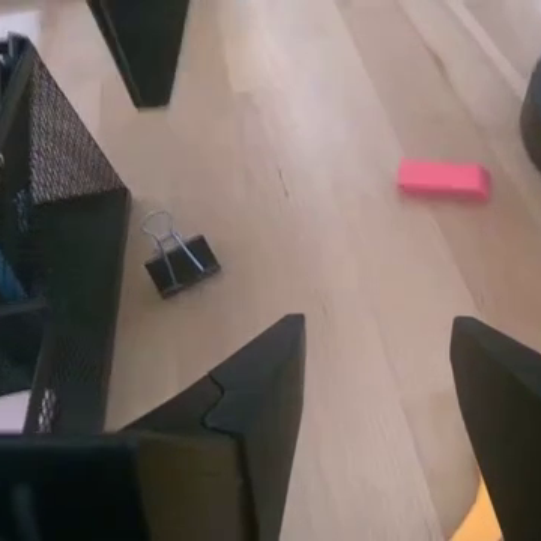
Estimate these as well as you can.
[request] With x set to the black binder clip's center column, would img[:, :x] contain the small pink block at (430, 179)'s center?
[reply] No
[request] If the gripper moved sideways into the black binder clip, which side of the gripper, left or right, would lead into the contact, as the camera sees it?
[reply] Left
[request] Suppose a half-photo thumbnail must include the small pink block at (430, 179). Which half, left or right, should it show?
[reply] Right
